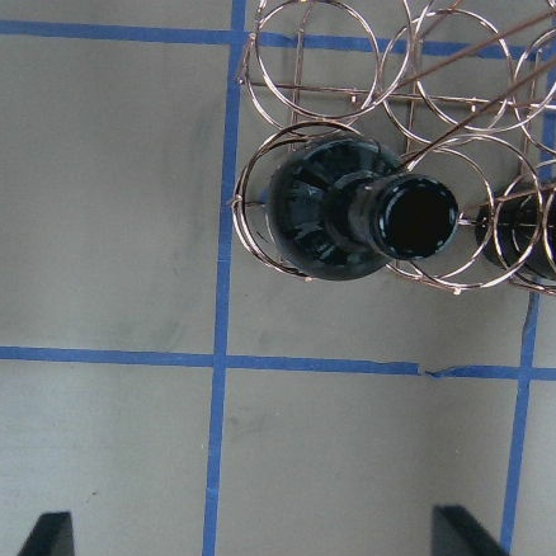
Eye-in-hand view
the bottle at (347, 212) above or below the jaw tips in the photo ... Above
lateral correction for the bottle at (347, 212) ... Right
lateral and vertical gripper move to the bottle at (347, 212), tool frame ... Right by 4.3 cm, up by 8.8 cm
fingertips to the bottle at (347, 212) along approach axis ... 7.3 cm
